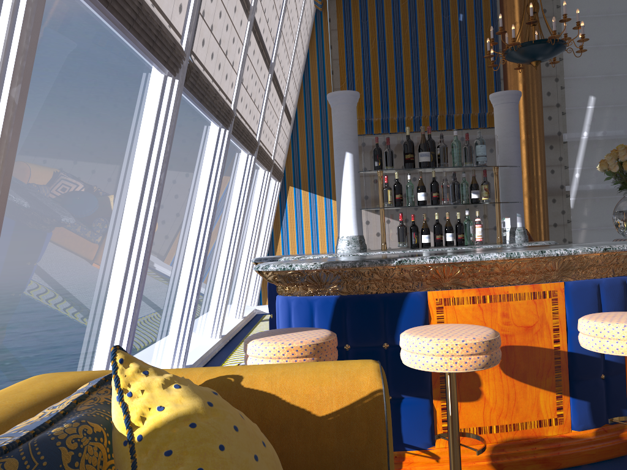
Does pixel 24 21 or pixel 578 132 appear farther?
pixel 578 132

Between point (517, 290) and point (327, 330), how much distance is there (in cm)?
97

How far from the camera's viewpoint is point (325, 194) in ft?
30.2

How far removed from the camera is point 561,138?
30.0 ft

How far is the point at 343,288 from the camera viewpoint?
2.57m

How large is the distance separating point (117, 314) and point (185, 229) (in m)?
21.1

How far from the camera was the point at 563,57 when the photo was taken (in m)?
9.22

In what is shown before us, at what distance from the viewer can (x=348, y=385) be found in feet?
4.43

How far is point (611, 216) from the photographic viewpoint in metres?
8.99

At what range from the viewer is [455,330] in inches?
83.6

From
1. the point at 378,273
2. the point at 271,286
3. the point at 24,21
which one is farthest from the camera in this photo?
the point at 271,286

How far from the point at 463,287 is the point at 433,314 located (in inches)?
7.5

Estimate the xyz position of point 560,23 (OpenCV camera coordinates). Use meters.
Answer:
(3.99, -3.69, 9.22)

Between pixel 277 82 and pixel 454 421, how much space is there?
554cm

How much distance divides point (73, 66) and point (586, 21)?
1971 centimetres

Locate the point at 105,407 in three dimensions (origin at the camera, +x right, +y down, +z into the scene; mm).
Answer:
(-404, 306, 998)

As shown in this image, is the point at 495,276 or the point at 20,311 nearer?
the point at 495,276

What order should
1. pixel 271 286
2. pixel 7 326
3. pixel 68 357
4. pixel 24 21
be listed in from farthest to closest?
pixel 68 357 > pixel 7 326 > pixel 271 286 > pixel 24 21

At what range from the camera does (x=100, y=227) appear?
21.7 m

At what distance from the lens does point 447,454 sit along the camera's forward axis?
2560mm

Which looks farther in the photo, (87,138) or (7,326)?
(87,138)

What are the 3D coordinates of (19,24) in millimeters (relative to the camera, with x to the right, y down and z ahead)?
(-946, -670, 1680)

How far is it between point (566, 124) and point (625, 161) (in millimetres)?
6974
